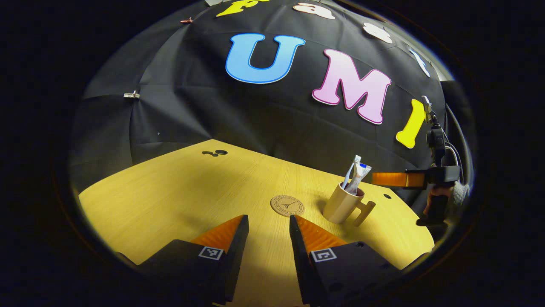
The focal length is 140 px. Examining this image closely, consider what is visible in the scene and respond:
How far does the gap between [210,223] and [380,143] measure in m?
0.721

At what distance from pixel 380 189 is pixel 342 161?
1.027ft

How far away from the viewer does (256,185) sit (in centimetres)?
38.5

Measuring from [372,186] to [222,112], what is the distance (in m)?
0.860

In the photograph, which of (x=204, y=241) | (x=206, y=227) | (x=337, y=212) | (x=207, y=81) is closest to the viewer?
(x=204, y=241)

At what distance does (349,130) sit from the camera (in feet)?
1.673

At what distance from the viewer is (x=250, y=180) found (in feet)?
1.324

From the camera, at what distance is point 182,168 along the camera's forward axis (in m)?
0.352

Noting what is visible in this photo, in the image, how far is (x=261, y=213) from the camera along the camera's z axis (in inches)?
10.90

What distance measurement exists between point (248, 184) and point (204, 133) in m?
0.433

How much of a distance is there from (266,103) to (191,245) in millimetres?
560

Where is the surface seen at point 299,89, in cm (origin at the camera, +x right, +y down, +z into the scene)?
(10.8, -31.0, 47.3)

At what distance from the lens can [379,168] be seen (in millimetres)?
542

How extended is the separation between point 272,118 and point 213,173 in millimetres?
344

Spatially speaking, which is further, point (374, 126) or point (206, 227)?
point (374, 126)

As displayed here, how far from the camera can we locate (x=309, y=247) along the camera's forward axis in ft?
0.271

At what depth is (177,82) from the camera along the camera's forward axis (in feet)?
1.499

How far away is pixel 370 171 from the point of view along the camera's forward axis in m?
0.560

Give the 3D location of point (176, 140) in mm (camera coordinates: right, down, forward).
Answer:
(-505, -103, 587)

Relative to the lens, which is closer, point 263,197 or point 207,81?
point 263,197

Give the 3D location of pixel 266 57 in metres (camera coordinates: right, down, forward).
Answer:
(-0.023, -0.466, 0.414)

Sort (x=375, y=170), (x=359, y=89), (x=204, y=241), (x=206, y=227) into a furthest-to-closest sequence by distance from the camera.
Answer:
(x=375, y=170), (x=359, y=89), (x=206, y=227), (x=204, y=241)

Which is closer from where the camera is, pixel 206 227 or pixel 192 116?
pixel 206 227
